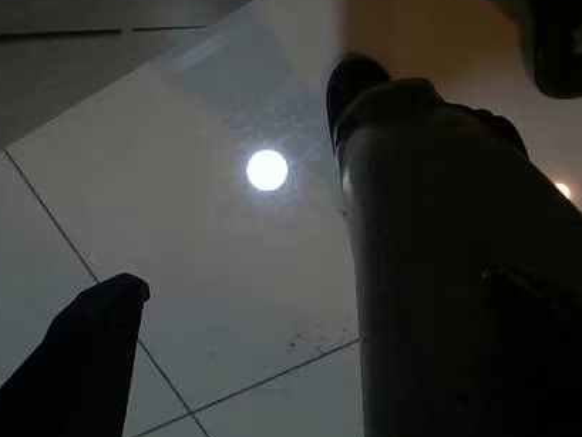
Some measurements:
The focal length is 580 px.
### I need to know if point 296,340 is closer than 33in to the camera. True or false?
true

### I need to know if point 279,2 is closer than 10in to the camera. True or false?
false

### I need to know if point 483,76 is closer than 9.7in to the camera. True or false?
false

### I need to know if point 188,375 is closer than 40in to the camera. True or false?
true

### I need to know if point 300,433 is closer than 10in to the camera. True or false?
false

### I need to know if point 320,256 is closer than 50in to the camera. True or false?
true

